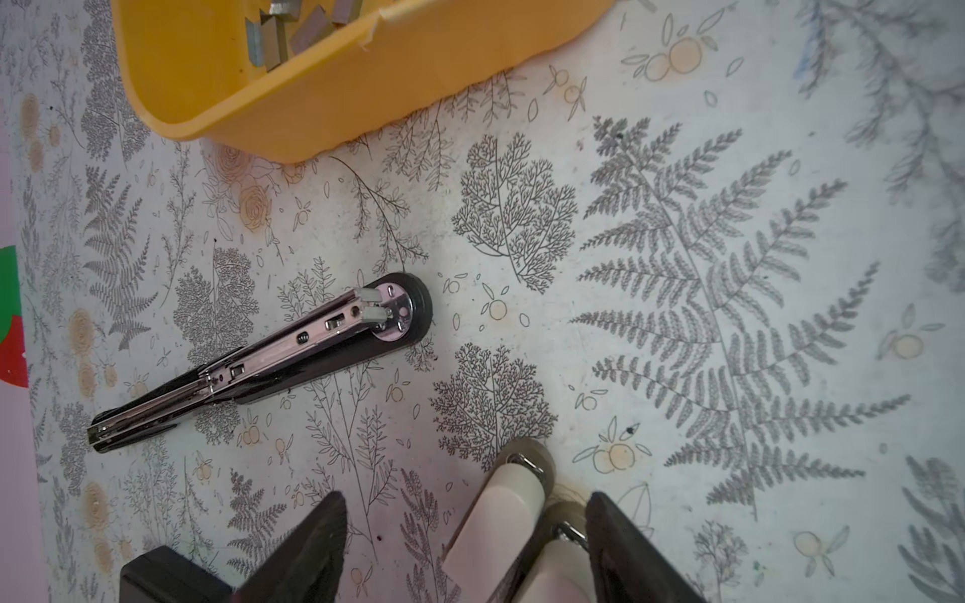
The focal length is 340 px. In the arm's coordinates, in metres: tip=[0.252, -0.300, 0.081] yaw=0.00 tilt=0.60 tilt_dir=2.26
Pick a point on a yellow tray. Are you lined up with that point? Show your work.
Yellow tray: at (417, 48)
Going straight down, the gripper lands at: (527, 426)
Gap right in the image ≈ -0.027 m
Gap up in the image ≈ 0.141 m
Image right, in the arm's axes = (cos(yaw), sin(yaw)) = (cos(0.00), sin(0.00)) = (1.000, 0.000)
Image up, in the arm's axes = (-sin(yaw), cos(yaw)) = (0.000, 1.000)
Move = gap right × image right + gap up × image up = -0.027 × (1.000, 0.000) + 0.141 × (0.000, 1.000) = (-0.027, 0.141) m
Target = tip + move = (0.252, -0.300) + (-0.027, 0.141) = (0.225, -0.159) m
Length of the move = √((-0.027)² + 0.141²) = 0.144 m
Lined up (within 0.02 m)? 0.144 ≥ 0.02, so no
